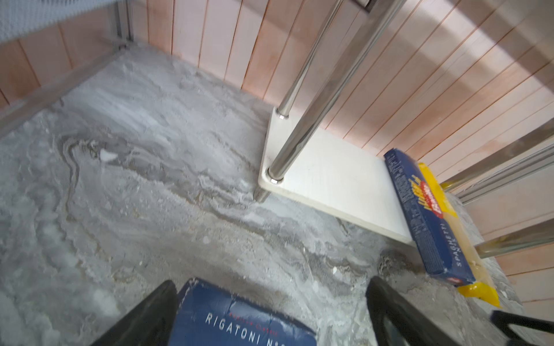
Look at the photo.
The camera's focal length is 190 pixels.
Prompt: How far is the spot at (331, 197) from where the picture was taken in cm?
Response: ~32.3 centimetres

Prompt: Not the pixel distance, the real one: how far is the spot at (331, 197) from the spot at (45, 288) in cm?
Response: ~35.2 centimetres

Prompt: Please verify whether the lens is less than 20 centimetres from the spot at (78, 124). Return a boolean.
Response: False

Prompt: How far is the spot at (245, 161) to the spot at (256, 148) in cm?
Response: ~4.7 centimetres

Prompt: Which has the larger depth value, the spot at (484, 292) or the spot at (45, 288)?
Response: The spot at (484, 292)

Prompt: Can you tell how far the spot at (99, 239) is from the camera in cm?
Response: ~22.0 centimetres

